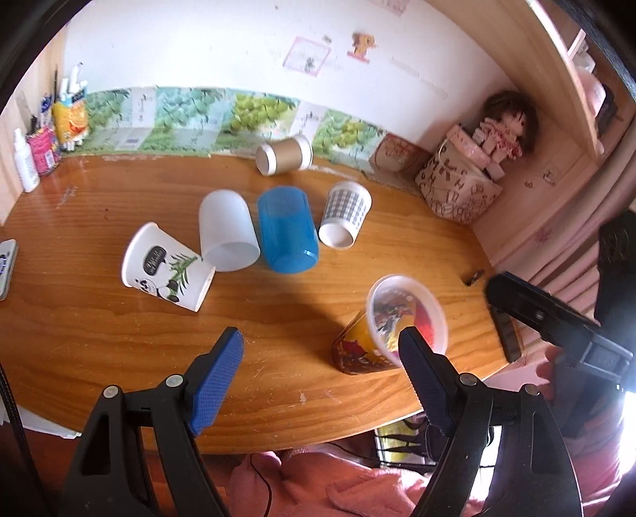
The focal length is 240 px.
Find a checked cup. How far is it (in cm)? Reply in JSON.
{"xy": [344, 214], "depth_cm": 32.7}
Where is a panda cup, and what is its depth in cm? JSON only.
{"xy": [167, 266], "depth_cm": 19.2}
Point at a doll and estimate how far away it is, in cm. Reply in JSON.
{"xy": [505, 123], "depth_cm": 39.5}
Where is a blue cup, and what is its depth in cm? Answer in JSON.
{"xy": [286, 230], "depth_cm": 27.9}
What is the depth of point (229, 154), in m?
0.398
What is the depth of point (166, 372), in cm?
19.0
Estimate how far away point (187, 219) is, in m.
0.294
